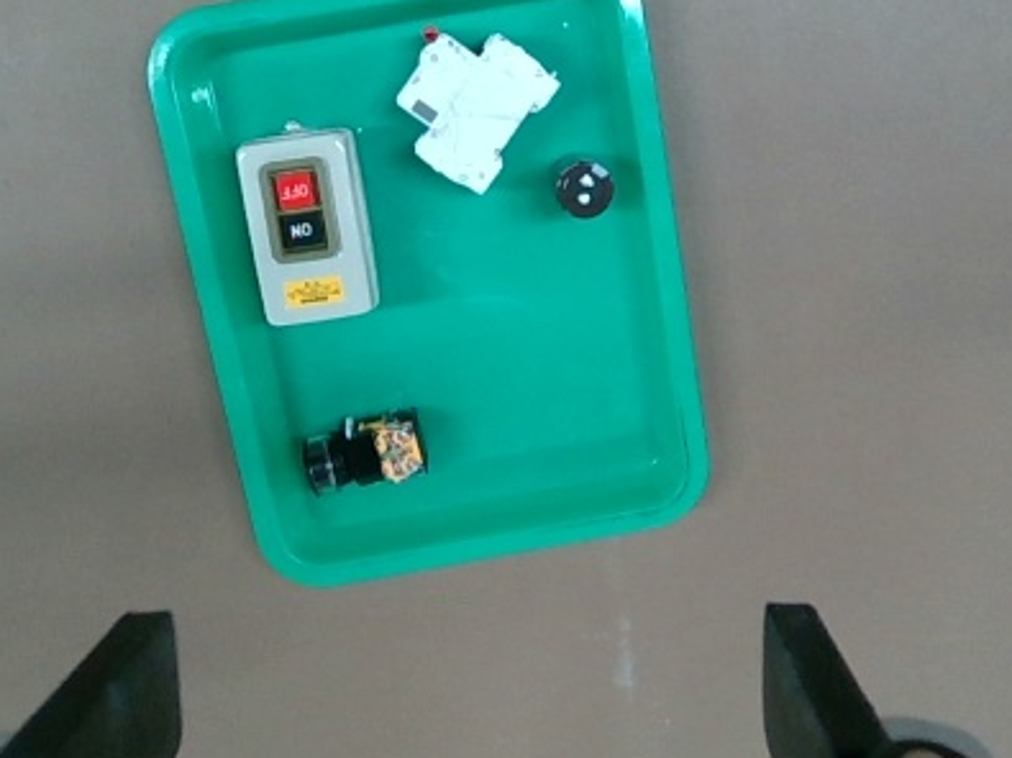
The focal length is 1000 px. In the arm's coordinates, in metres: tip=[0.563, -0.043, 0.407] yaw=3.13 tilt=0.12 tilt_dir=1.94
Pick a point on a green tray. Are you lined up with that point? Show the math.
Green tray: at (526, 329)
Spot straight below the gripper: (488, 219)
Offset right in the picture ≈ 0.021 m
Offset up in the picture ≈ -0.066 m
Picture right, in the arm's axes = (cos(yaw), sin(yaw)) = (cos(3.13), sin(3.13)) = (-1.000, 0.012)
Picture up, in the arm's axes = (-sin(yaw), cos(yaw)) = (-0.012, -1.000)
Move = offset right × picture right + offset up × picture up = 0.021 × (-1.000, 0.012) + (-0.066) × (-0.012, -1.000) = (-0.020, 0.066) m
Target = tip + move = (0.563, -0.043) + (-0.020, 0.066) = (0.543, 0.023) m
Length of the move = √((-0.020)² + 0.066²) = 0.069 m
Lined up (within 0.02 m)? 0.069 ≥ 0.02, so no
